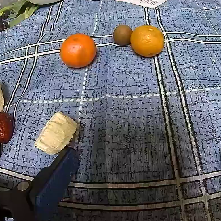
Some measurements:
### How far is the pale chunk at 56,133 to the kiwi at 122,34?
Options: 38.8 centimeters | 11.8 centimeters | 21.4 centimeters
11.8 centimeters

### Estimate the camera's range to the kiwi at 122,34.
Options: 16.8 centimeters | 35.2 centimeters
16.8 centimeters

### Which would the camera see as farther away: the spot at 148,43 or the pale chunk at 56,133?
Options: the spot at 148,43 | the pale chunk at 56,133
the spot at 148,43

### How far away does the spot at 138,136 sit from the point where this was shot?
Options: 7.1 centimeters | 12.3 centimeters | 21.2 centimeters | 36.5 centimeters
12.3 centimeters

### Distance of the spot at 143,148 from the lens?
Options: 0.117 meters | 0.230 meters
0.117 meters

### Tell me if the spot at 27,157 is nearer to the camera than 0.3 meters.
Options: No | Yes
Yes

